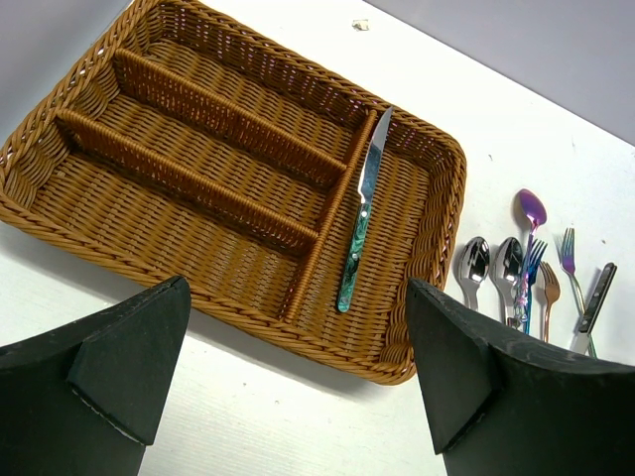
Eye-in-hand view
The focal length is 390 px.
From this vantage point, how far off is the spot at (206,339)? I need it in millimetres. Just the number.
362
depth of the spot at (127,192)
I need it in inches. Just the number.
14.8
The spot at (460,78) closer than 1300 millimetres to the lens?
Yes
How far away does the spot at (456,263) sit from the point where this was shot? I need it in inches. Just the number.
18.5
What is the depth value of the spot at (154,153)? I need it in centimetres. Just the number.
33.7
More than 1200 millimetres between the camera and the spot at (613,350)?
No
